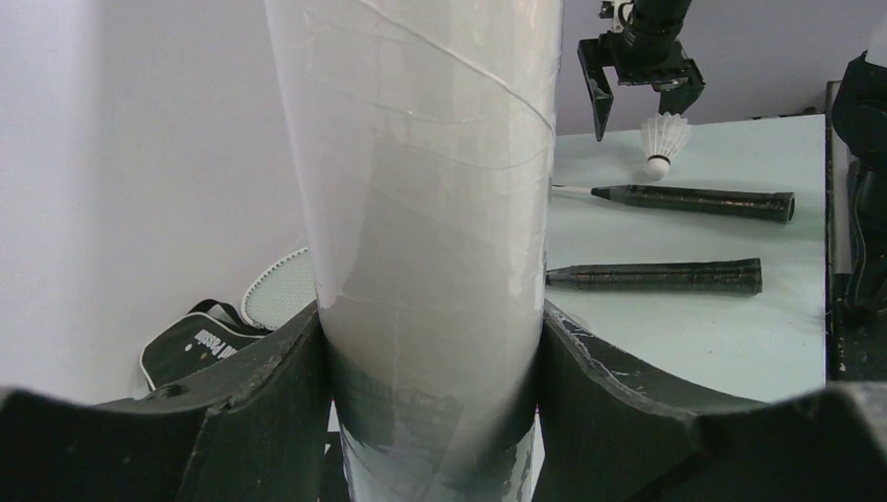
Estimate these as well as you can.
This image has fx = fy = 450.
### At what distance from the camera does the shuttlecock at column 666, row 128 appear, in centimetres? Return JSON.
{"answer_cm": 55.9}

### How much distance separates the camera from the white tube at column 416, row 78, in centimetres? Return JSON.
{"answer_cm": 7.5}

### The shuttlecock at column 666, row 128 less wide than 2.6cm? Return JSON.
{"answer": false}

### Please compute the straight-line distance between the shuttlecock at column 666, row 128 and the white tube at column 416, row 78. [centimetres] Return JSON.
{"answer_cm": 57.3}

